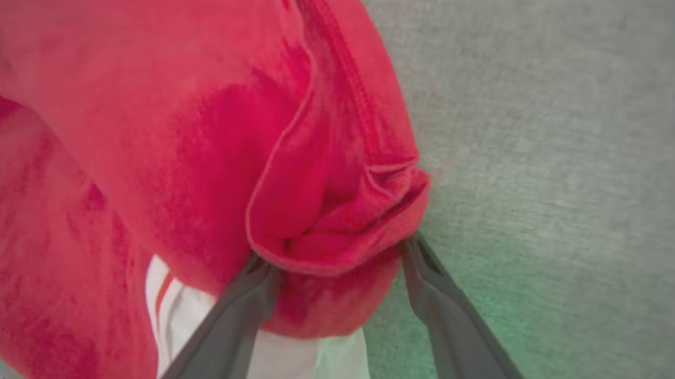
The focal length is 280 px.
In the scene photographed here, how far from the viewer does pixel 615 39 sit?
0.297 feet

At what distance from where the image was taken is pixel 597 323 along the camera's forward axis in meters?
0.090

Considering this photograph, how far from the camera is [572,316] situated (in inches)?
3.61

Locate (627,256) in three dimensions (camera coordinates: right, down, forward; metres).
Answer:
(0.094, 0.022, 0.088)

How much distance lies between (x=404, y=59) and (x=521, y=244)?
0.254 ft

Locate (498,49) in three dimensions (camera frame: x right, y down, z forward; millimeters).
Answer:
(57, -50, 97)

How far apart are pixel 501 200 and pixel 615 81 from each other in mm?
55

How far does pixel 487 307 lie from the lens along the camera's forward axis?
0.320 feet

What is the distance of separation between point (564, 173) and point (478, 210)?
0.030 meters

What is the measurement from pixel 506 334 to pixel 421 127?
79 mm

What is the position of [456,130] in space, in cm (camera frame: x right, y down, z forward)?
(4.2, -2.1, 9.9)

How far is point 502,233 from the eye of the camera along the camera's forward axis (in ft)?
0.314

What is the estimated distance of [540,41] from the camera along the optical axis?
95 millimetres

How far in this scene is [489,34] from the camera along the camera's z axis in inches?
3.87

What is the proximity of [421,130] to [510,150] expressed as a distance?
0.099ft

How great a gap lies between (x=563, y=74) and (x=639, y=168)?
0.039 m

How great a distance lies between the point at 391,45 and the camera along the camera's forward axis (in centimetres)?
10.5

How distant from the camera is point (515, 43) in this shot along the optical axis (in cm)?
9.6
